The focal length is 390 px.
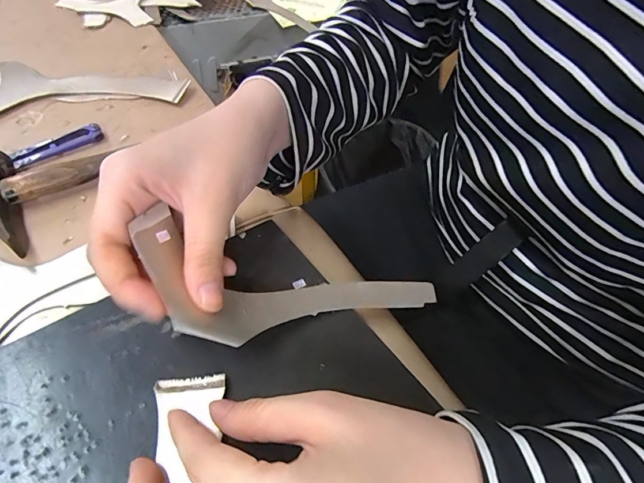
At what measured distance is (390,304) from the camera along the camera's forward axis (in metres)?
0.245

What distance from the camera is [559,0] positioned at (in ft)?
0.703

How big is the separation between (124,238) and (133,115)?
0.241 metres

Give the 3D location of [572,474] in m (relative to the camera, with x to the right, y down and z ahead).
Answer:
(0.089, 0.083, 0.145)

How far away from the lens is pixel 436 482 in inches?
5.30

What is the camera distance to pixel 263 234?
0.260 meters

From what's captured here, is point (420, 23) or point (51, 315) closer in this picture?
point (51, 315)

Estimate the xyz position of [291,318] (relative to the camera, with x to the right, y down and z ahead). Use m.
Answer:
(-0.017, 0.043, 0.216)

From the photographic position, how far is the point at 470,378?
13.81 inches

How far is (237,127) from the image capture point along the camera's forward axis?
0.206 m

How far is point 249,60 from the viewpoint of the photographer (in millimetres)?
619

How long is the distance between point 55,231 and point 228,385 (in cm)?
18.1

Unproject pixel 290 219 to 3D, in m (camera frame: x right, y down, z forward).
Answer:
(-0.025, -0.017, 0.303)

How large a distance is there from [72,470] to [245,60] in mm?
595

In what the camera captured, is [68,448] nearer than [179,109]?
Yes

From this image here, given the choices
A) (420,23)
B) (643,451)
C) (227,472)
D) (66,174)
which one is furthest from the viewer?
(420,23)

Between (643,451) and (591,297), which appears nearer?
(643,451)

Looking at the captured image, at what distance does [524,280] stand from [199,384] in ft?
0.901

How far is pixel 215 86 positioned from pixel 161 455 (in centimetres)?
57.5

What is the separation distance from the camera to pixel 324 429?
15.0 centimetres

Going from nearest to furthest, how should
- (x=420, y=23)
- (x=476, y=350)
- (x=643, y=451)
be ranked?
(x=643, y=451) → (x=420, y=23) → (x=476, y=350)

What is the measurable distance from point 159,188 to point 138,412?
0.109 m

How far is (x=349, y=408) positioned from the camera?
15.8 cm
